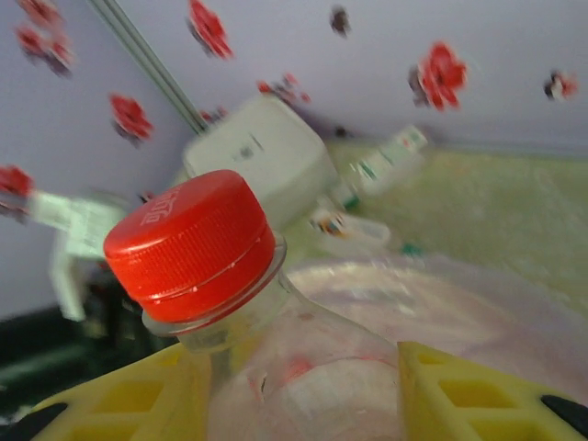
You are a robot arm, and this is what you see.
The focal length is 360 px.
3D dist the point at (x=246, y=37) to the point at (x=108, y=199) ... 52.6 cm
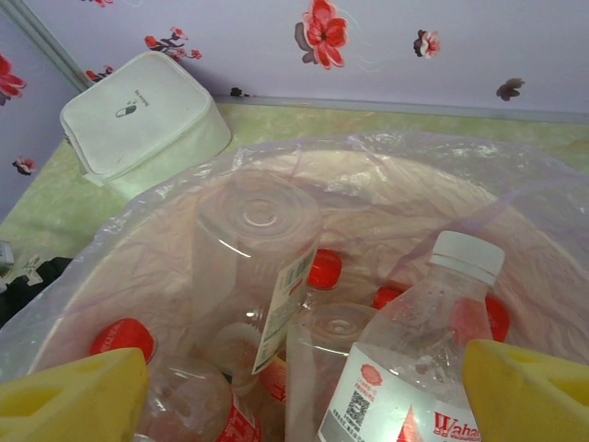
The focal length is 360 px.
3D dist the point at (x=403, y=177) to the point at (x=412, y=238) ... 5.0 cm
